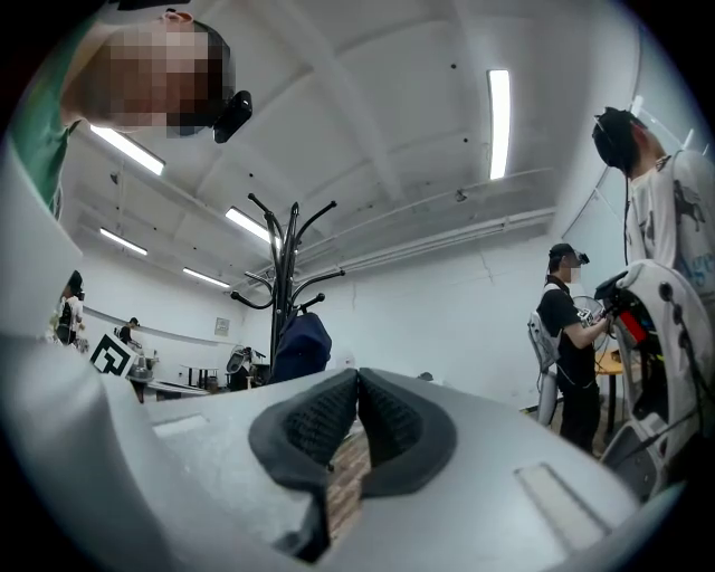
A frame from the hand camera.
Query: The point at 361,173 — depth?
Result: 254 cm
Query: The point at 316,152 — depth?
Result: 211 cm
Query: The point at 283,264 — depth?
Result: 49 cm
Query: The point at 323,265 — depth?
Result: 383 cm
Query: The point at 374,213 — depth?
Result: 332 cm
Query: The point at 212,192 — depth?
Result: 226 cm
